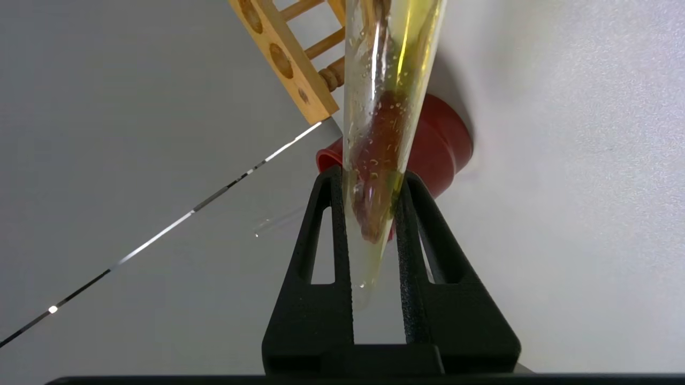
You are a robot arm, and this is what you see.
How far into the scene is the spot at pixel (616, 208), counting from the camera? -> 189 millimetres
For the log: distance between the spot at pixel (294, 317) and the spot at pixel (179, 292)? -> 368 millimetres
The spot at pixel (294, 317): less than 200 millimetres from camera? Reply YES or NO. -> YES
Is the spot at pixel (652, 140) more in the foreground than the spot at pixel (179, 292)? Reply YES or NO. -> YES
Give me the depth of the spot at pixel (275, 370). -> 68 millimetres
